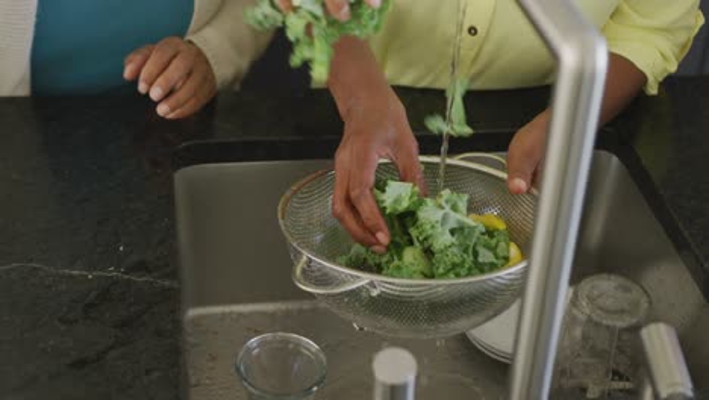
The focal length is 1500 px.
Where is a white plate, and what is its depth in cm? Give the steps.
Pixel: (500, 331)
Opposite edges: (477, 346), (571, 288)
Span in pixels = sqrt((571 - 477)**2 + (346 - 288)**2) = 110 px
Actual span ~ 12.2 cm
Distance = focal length * actual span / span in pixels = 1500 * 12.2 / 110 = 166.4 cm
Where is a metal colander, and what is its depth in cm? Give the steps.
Pixel: (403, 293)
Opposite edges: (291, 253), (524, 262)
Span in pixels = sqrt((524 - 291)**2 + (262 - 253)**2) = 233 px
Actual span ~ 23.8 cm
Distance = focal length * actual span / span in pixels = 1500 * 23.8 / 233 = 153.2 cm
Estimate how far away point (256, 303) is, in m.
1.814
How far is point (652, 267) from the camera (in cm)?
175.3
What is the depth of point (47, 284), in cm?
153.2
